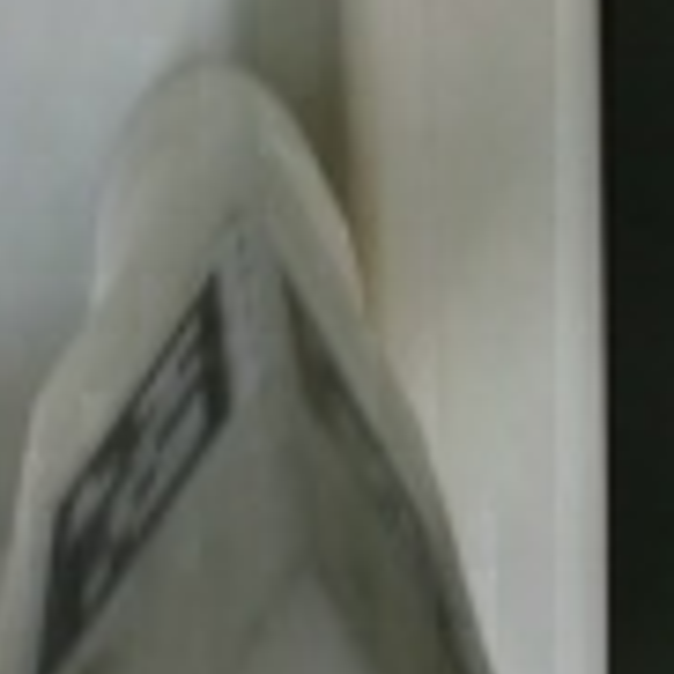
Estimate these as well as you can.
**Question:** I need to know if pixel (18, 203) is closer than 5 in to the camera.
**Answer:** No.

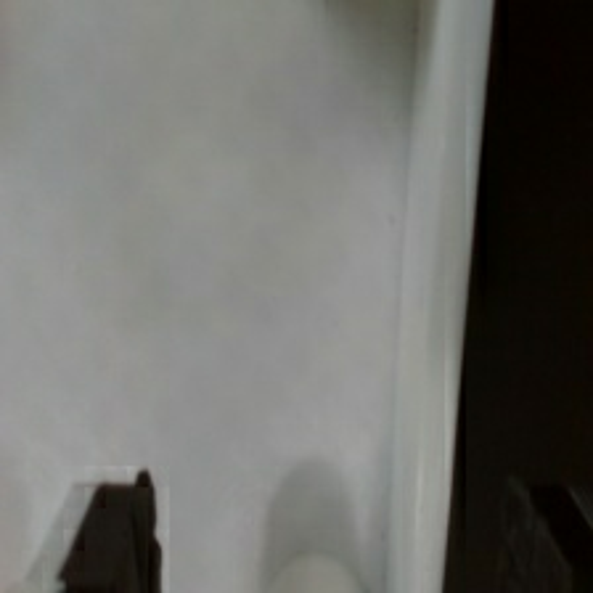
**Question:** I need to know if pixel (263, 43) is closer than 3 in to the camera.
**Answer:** No.

